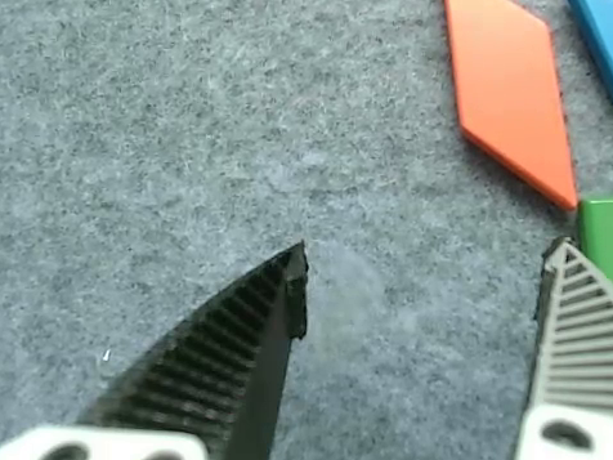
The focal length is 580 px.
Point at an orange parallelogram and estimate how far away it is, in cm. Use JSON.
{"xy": [509, 103], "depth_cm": 14.6}
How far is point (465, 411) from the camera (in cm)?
14.3
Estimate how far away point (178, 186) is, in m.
0.168
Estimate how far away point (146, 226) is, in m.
0.168
